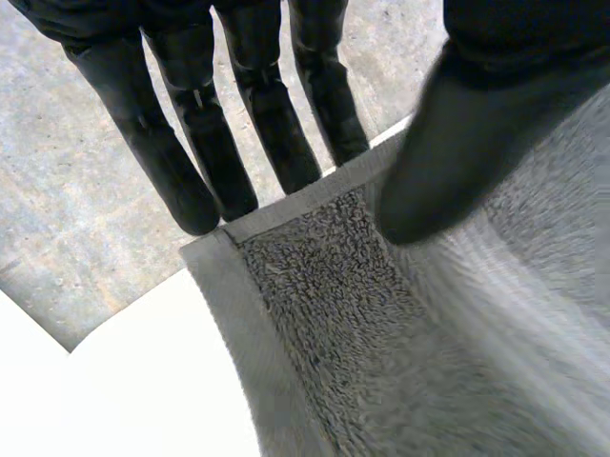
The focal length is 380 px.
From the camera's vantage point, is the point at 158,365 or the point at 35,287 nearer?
the point at 158,365

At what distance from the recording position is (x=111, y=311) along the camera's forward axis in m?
0.548

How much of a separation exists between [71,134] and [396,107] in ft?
1.556

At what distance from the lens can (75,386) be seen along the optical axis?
1.332 feet

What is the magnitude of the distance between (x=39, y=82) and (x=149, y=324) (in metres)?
0.330

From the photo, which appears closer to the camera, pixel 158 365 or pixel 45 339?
pixel 158 365

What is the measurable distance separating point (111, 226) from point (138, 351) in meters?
0.219

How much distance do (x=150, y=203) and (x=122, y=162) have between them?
0.215 feet

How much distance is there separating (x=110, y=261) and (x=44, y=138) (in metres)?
0.181

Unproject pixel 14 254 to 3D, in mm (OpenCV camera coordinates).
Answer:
(-390, 31, 497)

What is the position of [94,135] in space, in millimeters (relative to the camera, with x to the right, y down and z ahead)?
(-279, -127, 491)

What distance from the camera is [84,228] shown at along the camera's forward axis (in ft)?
1.685

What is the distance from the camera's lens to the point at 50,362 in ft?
1.624

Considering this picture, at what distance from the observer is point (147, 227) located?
1.759 ft

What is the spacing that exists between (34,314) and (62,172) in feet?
0.674

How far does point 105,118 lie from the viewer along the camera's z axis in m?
0.491

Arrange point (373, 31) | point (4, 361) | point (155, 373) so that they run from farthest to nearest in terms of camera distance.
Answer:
point (373, 31)
point (4, 361)
point (155, 373)

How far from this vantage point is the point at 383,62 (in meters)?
0.582

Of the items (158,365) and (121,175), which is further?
(121,175)

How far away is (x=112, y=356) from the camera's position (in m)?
0.412

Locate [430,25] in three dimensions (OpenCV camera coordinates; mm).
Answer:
(198, -329, 590)

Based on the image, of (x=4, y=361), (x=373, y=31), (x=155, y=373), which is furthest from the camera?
(x=373, y=31)

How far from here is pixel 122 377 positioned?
0.353 metres
